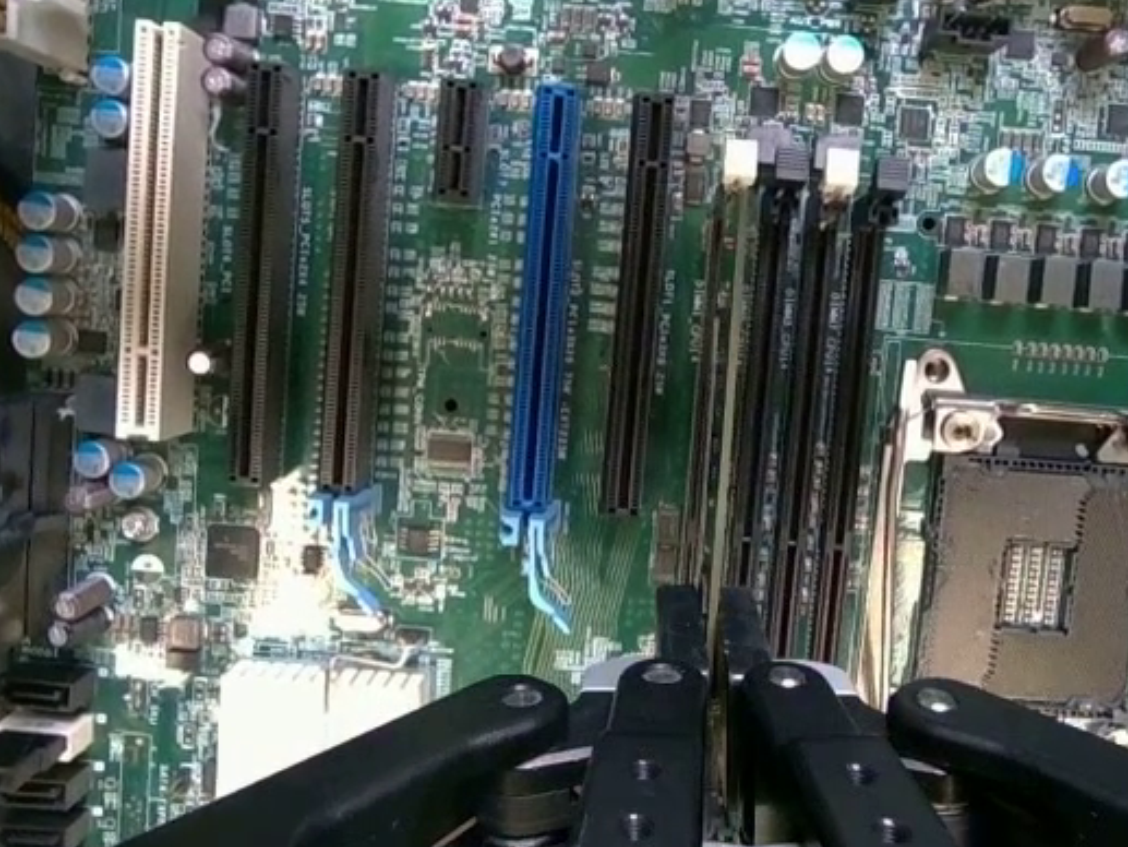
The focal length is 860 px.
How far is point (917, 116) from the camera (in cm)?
18.7
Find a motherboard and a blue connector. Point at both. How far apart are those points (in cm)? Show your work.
Motherboard: pixel (465, 339), depth ≈ 18.9 cm
Blue connector: pixel (546, 295), depth ≈ 18.0 cm
Offset in the image plane ≈ 2.1 cm
Depth offset = 18.9 − 18.0 = 0.9 cm
Straight-line distance = √(offset in the image plane² + depth offset²) = √(2.1² + 0.9²) = 2.3 cm
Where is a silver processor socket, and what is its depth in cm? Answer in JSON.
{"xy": [1041, 559], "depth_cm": 19.4}
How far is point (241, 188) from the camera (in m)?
0.18
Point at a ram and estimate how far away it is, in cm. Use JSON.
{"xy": [725, 385], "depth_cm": 18.7}
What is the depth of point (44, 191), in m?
0.18
